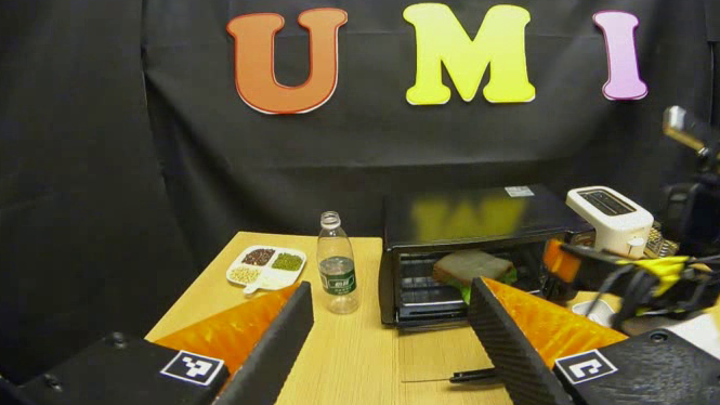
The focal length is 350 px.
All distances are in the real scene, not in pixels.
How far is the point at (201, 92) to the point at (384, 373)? 79.0 centimeters
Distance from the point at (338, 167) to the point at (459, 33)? 47.7 centimeters
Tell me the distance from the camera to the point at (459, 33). 70.2 centimeters
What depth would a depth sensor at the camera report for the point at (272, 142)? 82.1 centimeters
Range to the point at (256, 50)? 73.1 centimeters
